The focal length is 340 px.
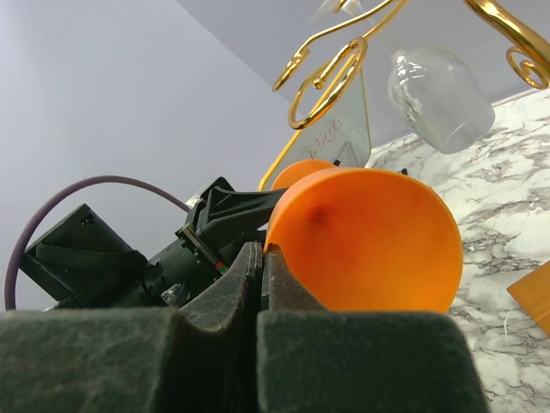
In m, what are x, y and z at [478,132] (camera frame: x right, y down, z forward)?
(0.186, -0.070, 0.309)

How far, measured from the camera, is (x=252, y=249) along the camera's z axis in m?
0.13

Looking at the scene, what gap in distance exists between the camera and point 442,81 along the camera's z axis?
28.5 cm

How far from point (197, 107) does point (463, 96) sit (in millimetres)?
659

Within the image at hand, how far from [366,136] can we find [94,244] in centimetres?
63.4

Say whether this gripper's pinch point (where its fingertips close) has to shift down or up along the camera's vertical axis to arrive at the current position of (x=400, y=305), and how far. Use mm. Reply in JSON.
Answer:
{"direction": "down", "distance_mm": 27}

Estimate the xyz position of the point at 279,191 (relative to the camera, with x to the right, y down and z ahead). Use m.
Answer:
(0.002, -0.013, 0.258)

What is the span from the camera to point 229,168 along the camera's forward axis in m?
0.84

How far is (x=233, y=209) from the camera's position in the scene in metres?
0.27

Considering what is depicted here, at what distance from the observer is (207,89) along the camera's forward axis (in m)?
0.84

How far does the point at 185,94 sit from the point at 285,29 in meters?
0.28

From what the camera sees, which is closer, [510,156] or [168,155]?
[510,156]

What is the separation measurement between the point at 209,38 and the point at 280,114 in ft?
0.86

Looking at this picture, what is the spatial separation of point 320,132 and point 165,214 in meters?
0.40

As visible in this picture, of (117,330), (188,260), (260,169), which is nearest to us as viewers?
(117,330)

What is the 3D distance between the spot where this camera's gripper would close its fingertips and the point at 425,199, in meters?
0.08

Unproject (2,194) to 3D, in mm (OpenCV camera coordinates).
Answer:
(-527, -27, 636)

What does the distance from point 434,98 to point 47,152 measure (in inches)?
28.16

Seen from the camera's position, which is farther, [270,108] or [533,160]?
[270,108]

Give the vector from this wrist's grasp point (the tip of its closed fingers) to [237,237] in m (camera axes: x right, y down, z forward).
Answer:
(-0.024, 0.002, 0.100)

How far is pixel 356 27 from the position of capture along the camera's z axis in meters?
0.63

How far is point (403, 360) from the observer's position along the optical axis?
0.03 m

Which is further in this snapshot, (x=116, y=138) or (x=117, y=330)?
(x=116, y=138)

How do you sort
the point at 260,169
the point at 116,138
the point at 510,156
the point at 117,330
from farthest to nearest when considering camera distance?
the point at 260,169
the point at 116,138
the point at 510,156
the point at 117,330

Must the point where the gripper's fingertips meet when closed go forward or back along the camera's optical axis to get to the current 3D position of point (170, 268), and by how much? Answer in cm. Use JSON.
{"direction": "forward", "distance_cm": 12.5}

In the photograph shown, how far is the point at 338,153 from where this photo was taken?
666 mm

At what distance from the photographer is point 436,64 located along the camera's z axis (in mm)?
284
